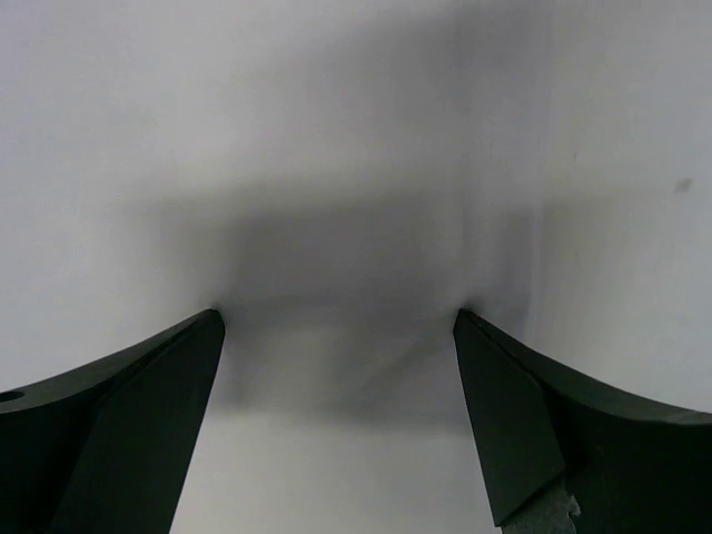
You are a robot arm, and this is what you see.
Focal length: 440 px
Input: Give me the depth of point (68, 20).
Output: 4.1 inches
Input: Which has the lower depth value, point (18, 257) or point (245, 70)?
Output: point (245, 70)
Input: Give me the direct distance from point (27, 185) to point (691, 164).
Output: 7.5 inches
Input: is point (512, 193) closer than 3.3 inches to the camera
Output: no
